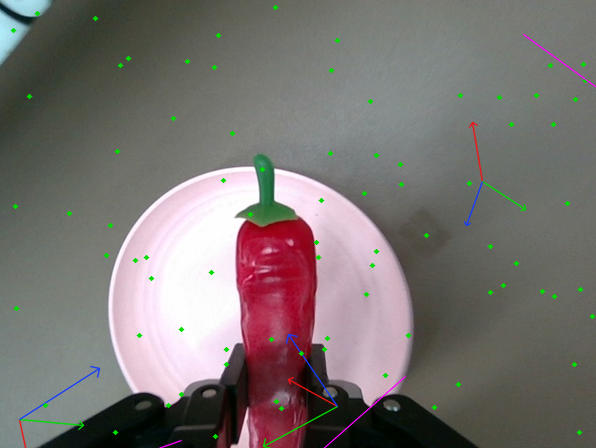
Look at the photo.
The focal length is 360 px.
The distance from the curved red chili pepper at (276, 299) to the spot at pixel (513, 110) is 0.194 metres.
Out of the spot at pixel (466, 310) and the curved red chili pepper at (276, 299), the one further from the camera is the spot at pixel (466, 310).
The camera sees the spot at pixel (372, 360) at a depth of 0.239 metres.
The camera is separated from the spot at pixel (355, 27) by 0.228 metres.
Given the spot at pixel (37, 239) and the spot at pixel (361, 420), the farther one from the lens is the spot at pixel (37, 239).
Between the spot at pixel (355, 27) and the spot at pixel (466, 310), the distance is 0.197 metres.
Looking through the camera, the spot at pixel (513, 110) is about 0.221 metres away.
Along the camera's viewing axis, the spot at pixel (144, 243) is 0.242 metres out.
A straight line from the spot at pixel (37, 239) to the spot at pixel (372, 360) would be 0.263 metres long.
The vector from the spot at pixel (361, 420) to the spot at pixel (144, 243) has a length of 0.188 metres.
